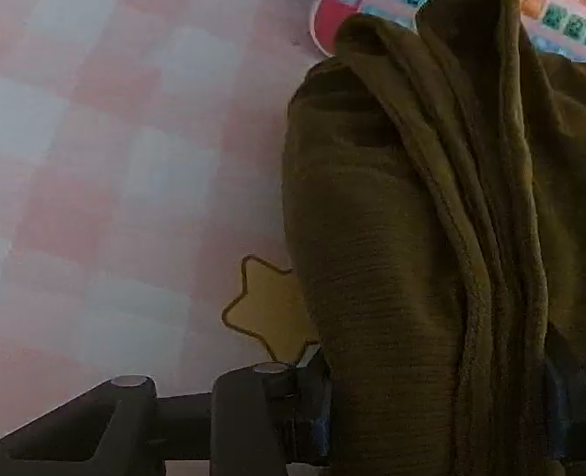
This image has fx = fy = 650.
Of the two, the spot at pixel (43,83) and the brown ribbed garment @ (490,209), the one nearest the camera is the brown ribbed garment @ (490,209).
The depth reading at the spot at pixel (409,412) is 11.5 cm.
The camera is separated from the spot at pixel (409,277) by 12.3 cm.
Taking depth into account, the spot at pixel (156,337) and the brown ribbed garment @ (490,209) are 9.1 cm apart.
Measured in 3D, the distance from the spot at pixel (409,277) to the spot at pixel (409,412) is 2.6 cm.
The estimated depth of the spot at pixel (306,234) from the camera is 13.4 cm.
